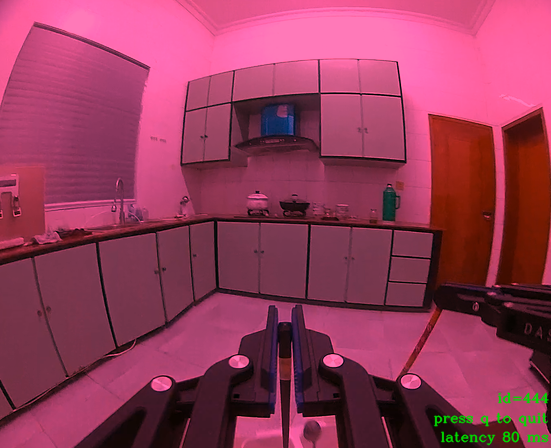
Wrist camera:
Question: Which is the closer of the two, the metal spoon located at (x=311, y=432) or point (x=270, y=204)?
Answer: The metal spoon located at (x=311, y=432).

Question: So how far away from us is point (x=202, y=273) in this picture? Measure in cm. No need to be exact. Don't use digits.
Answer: Two hundred twenty-three centimetres.

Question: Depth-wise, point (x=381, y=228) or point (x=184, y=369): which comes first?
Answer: Point (x=184, y=369).

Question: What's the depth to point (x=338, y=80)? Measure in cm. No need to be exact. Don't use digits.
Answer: Two hundred eight centimetres.

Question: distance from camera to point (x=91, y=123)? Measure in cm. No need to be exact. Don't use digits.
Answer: One hundred fifty centimetres.

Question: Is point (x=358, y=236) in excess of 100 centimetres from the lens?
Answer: Yes.

